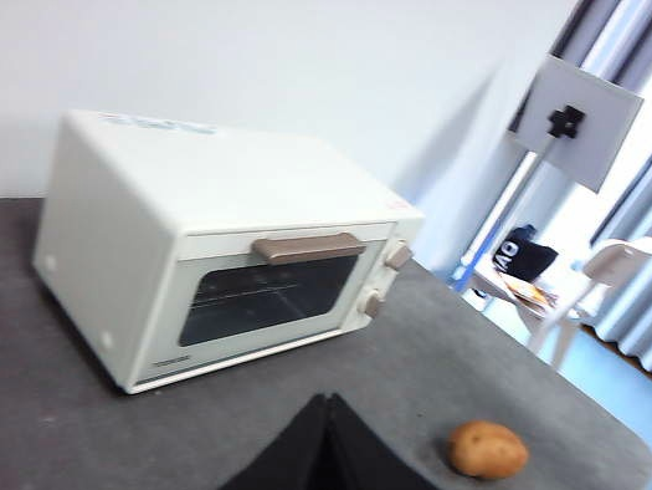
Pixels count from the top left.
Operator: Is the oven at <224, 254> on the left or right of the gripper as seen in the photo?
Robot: left
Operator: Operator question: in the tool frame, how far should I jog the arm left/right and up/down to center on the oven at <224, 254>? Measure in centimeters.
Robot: left by 8.7; down by 5.9
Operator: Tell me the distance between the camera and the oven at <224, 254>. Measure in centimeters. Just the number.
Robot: 47.3
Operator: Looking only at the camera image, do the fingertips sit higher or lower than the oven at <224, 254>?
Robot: lower
